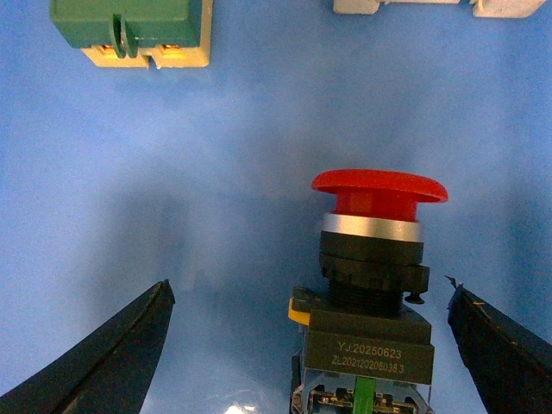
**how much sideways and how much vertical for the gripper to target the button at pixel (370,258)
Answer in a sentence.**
Relative to where the gripper currently aims, the button at pixel (370,258) lies 1.5 cm right and 1.6 cm up.

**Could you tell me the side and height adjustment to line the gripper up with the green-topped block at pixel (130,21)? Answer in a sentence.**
For the TCP to aim directly at the green-topped block at pixel (130,21), the required in-plane correction is 5.1 cm left and 6.8 cm up.

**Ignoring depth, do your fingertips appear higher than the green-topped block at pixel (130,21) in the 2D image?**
No.

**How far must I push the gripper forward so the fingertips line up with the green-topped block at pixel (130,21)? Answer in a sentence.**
Measured along the approach axis, the fingertips are short of the green-topped block at pixel (130,21) by 3.6 cm.

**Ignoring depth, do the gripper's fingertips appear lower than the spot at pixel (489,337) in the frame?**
No.

